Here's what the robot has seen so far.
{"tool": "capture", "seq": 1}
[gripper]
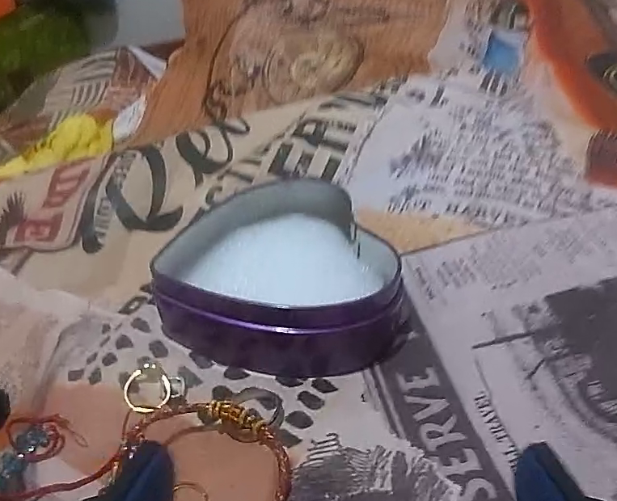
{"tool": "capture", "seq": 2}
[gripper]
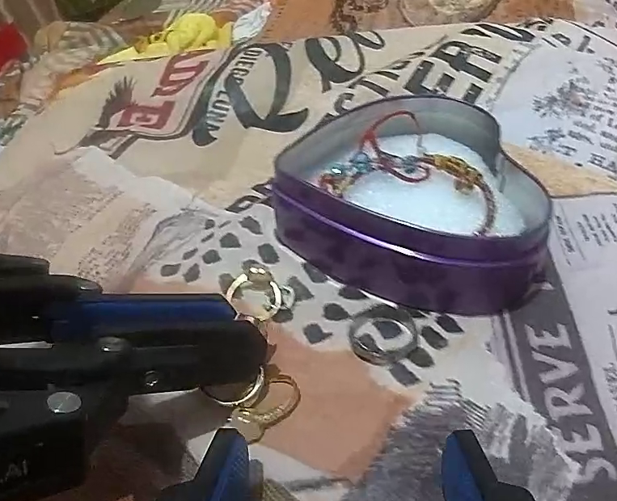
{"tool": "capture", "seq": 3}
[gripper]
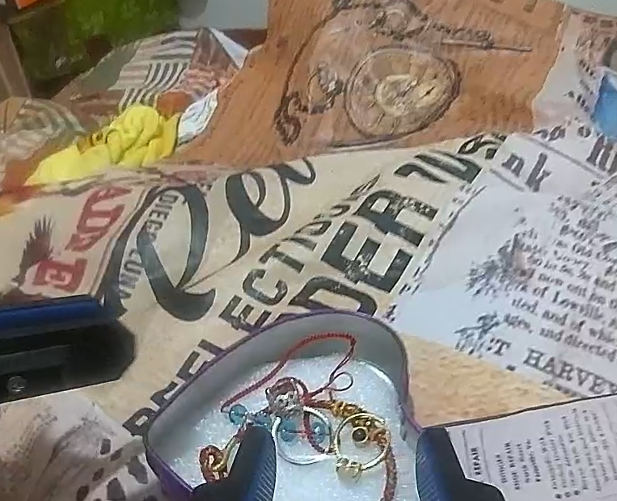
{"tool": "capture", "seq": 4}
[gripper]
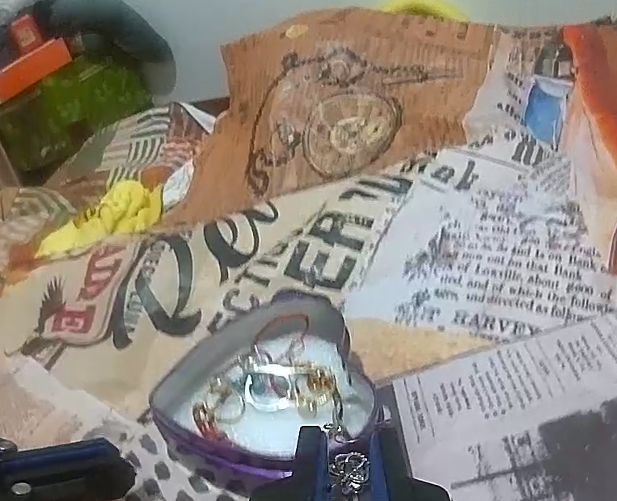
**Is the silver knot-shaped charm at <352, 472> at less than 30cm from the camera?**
Yes

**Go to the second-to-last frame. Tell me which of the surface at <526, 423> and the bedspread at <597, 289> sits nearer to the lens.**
surface at <526, 423>

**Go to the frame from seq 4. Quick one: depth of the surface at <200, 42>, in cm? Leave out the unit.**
165.0

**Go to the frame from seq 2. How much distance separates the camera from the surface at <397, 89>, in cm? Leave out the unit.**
28.7

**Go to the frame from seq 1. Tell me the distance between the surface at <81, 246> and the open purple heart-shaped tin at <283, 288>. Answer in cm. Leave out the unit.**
18.8

